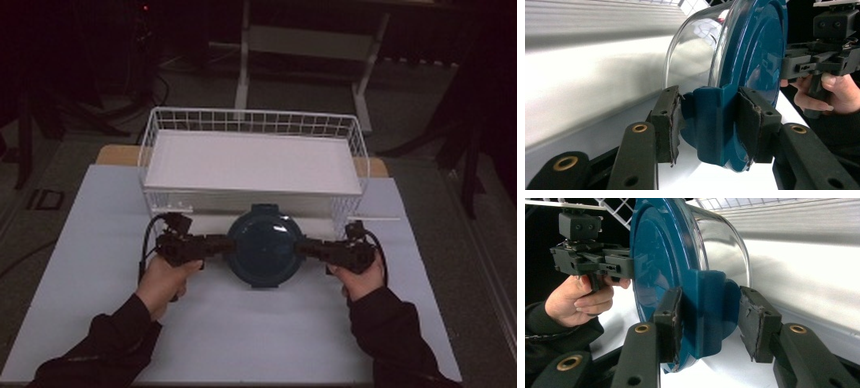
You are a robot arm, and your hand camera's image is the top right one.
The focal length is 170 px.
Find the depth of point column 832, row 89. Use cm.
about 22.8 centimeters
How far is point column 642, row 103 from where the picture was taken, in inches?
about 7.8 inches
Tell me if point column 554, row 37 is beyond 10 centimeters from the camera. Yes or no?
yes
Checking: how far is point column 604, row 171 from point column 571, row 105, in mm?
about 107 millimeters
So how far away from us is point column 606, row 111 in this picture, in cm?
about 15.7 centimeters
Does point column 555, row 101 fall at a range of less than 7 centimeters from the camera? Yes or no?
no
